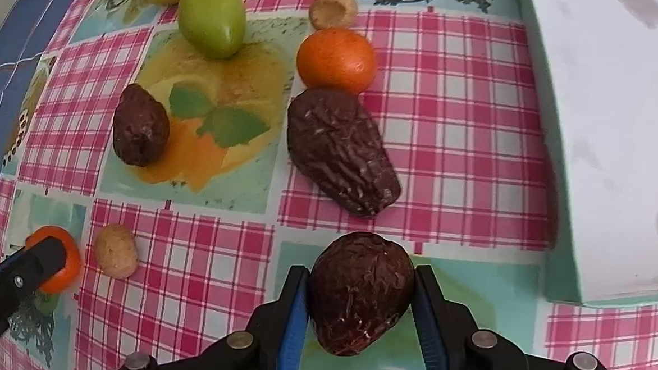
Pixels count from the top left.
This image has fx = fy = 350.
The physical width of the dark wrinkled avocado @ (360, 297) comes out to 3.9 cm.
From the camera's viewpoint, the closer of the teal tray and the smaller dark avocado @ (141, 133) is the teal tray.
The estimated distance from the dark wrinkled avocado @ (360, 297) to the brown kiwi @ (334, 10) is 13.2 cm.
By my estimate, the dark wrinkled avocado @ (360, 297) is 10.3 cm from the camera.
